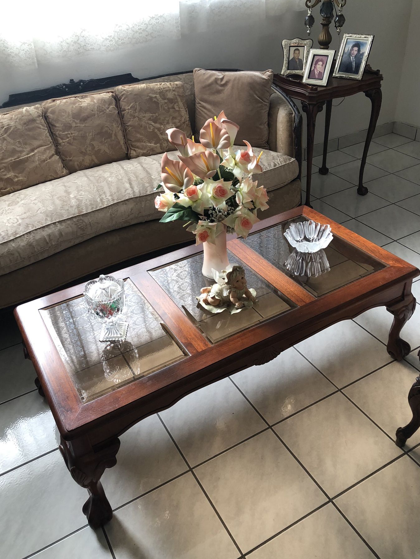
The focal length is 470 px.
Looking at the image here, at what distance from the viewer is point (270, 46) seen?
3060 mm

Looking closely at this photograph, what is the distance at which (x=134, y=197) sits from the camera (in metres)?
2.11

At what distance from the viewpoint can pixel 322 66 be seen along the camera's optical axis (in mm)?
2551

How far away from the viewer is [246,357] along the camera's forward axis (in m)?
1.35

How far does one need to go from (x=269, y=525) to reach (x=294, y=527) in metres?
0.07

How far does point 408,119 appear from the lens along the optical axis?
146 inches

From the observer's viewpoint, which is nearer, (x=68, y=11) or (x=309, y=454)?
(x=309, y=454)

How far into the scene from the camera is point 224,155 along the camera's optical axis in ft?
4.72

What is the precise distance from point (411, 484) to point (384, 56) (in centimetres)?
314

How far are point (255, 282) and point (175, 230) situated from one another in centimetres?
73

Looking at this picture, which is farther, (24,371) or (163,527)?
(24,371)

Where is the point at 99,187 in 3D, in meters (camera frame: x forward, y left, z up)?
(2.15, 0.51, 0.42)

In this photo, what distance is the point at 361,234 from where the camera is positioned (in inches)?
101

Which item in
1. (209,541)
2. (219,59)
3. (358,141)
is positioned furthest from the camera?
(358,141)

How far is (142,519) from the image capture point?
4.52 ft

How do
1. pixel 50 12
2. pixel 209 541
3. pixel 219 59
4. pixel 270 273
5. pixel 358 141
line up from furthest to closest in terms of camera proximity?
1. pixel 358 141
2. pixel 219 59
3. pixel 50 12
4. pixel 270 273
5. pixel 209 541

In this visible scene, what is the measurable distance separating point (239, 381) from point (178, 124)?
1484 mm

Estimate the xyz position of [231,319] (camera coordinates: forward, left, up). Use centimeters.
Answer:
(144, -7, -12)

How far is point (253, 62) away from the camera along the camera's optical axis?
10.1ft

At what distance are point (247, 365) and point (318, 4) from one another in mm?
2667

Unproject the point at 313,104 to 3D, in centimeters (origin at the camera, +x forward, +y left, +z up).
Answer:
(252, -56, 94)

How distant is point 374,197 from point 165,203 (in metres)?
1.90
